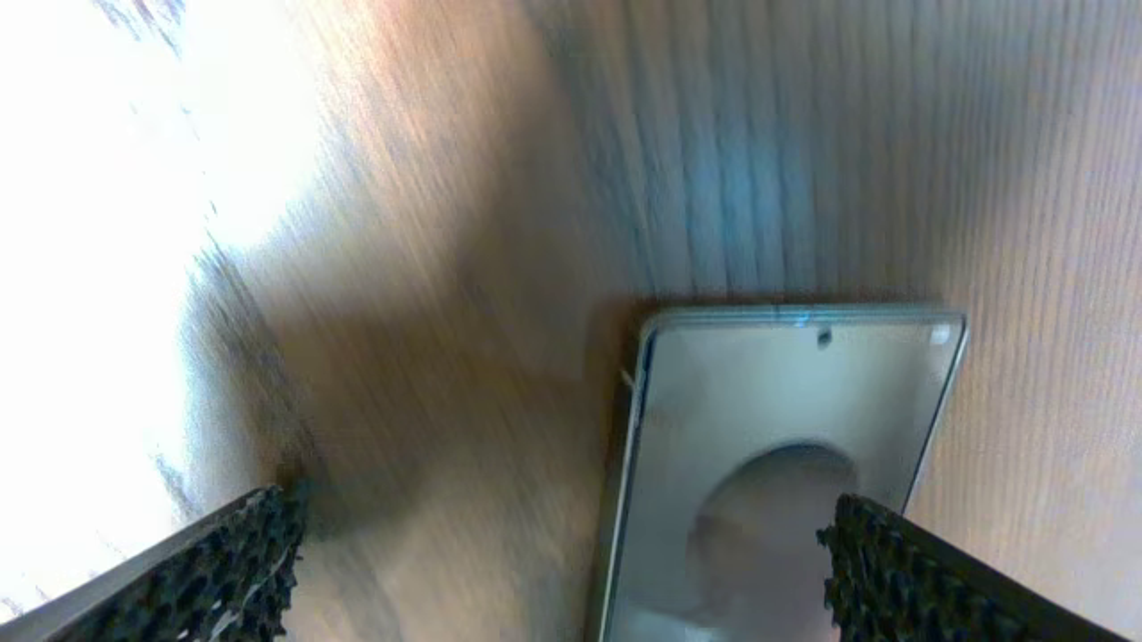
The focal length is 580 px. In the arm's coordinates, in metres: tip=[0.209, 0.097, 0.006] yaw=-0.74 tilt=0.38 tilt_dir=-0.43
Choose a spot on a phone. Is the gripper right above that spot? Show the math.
Phone: at (784, 453)
Going straight down, the gripper lands at: (535, 464)
Offset right in the image ≈ 0.060 m
Offset up in the image ≈ -0.009 m
Image right, in the arm's axes = (cos(yaw), sin(yaw)) = (cos(-0.74), sin(-0.74)) = (0.738, -0.674)
Image up, in the arm's axes = (-sin(yaw), cos(yaw)) = (0.674, 0.738)
Move = offset right × image right + offset up × image up = 0.060 × (0.738, -0.674) + (-0.009) × (0.674, 0.738) = (0.038, -0.047) m
New position = tip + move = (0.209, 0.097) + (0.038, -0.047) = (0.247, 0.050) m
Length of the move = √(0.038² + (-0.047)²) = 0.060 m
Lined up (within 0.02 m)? 0.060 ≥ 0.02, so no
